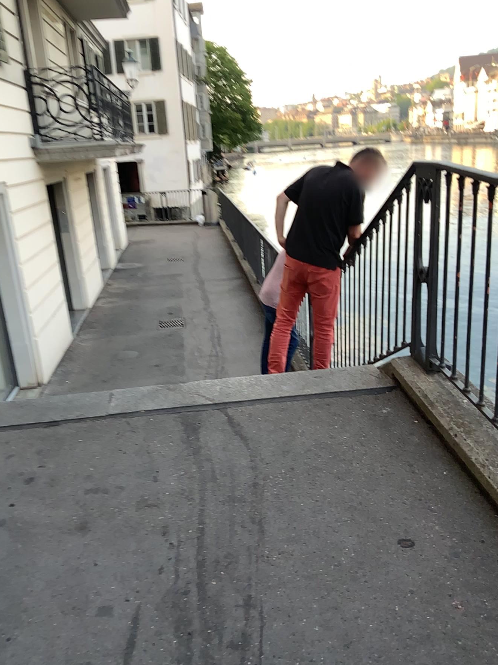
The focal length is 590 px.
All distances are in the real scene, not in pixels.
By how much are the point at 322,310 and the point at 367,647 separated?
105 inches

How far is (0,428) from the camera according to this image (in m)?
3.00

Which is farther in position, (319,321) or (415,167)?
(319,321)

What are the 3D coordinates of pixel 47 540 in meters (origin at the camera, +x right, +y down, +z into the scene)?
(-0.73, 0.75, 2.14)

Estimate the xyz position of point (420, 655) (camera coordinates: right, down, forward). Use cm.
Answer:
(47, 89, 164)

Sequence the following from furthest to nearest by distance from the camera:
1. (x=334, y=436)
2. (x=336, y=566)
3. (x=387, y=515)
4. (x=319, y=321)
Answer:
(x=319, y=321)
(x=334, y=436)
(x=387, y=515)
(x=336, y=566)

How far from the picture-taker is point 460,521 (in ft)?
7.02

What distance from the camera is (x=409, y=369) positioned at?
3.04 metres

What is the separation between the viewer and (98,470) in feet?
8.40

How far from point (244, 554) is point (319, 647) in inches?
17.0

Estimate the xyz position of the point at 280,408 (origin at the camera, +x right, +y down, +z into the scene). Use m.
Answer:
(0.16, 0.38, 3.00)

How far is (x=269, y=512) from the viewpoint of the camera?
7.31ft

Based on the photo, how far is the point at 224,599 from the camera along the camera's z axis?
1.85m

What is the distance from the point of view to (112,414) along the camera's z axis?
304 centimetres

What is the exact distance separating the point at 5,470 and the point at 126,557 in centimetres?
87

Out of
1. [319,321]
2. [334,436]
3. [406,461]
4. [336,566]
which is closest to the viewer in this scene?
[336,566]

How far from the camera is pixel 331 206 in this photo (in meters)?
3.86

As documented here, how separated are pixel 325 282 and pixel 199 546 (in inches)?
93.1

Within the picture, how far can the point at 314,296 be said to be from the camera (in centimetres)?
412

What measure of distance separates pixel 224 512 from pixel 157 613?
0.51 metres

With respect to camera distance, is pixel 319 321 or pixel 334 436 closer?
pixel 334 436

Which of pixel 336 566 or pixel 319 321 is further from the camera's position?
pixel 319 321

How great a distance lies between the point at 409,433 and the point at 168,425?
3.74 feet
